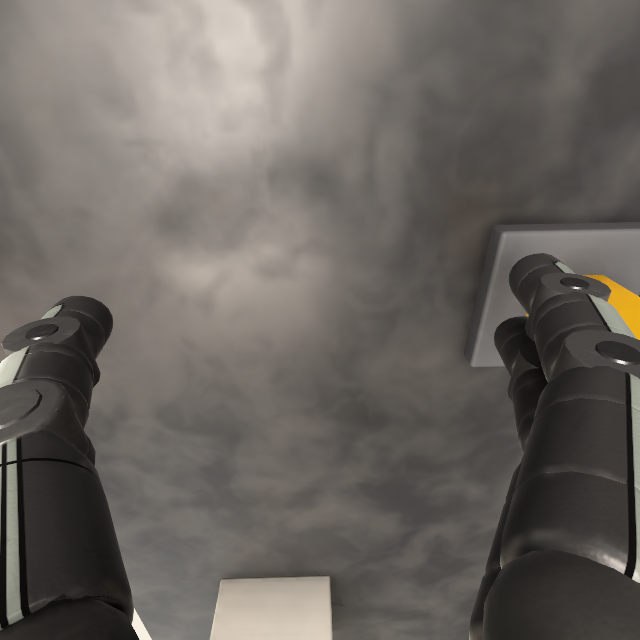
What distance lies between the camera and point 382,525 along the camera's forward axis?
0.28 meters

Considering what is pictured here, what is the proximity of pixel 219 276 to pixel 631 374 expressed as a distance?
151mm

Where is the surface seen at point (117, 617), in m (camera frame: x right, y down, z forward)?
(-0.026, 0.039, 0.049)

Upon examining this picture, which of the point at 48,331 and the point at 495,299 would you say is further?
the point at 495,299

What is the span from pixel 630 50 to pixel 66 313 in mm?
209

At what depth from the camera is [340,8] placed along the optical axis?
125 millimetres

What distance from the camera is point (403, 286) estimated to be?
0.18 metres

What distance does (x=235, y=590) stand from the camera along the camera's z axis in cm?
30.0

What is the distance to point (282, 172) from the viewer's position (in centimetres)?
15.1

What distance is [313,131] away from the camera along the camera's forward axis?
14.3 cm

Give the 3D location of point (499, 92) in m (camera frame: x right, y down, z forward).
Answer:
(0.066, -0.084, 0.138)

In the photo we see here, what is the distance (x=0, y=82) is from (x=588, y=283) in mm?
201

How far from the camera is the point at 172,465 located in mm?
238

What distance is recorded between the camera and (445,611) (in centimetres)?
34.7

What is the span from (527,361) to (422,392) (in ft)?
0.35

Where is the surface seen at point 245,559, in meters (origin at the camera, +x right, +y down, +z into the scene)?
(-0.059, 0.189, 0.295)

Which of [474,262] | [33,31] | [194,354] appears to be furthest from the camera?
[194,354]

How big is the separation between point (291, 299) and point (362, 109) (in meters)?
0.09

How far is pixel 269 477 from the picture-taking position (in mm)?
246

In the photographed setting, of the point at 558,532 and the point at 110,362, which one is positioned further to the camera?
the point at 110,362

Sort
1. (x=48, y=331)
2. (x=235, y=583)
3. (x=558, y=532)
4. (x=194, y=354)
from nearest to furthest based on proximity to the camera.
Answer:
(x=558, y=532)
(x=48, y=331)
(x=194, y=354)
(x=235, y=583)

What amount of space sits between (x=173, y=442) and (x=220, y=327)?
0.297 feet
